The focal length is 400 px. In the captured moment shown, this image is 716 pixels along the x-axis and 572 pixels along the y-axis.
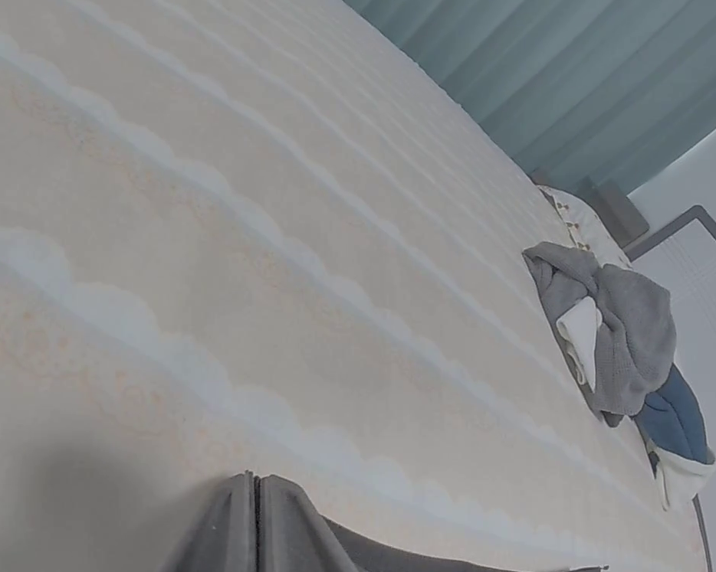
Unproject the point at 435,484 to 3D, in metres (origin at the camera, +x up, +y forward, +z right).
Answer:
(-0.083, 0.162, 0.036)

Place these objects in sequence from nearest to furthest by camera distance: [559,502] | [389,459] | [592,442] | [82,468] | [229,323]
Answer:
[82,468]
[229,323]
[389,459]
[559,502]
[592,442]

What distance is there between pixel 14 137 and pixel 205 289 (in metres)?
0.087

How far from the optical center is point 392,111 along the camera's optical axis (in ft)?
1.508

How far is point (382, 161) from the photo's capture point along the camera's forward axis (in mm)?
318

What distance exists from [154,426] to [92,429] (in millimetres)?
17

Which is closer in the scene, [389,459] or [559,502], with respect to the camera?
[389,459]

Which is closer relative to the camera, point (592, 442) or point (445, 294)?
point (445, 294)

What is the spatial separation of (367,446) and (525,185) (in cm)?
106.7

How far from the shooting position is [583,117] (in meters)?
1.405

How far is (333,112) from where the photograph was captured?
30.8cm

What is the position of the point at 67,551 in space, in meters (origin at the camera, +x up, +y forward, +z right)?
(-0.059, 0.060, -0.059)

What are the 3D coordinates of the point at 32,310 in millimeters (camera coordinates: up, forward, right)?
(-7, 79, -82)

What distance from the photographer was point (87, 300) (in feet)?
0.304

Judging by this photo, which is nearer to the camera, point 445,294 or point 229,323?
point 229,323

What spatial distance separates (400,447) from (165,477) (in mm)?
98

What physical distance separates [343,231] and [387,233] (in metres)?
0.044

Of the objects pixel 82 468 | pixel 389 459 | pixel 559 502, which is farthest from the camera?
pixel 559 502

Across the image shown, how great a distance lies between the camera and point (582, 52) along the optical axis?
1230mm

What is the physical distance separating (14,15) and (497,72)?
4.881 ft

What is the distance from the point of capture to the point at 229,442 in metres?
0.105

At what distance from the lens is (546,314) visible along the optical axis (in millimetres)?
445

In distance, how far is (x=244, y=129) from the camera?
0.651 ft
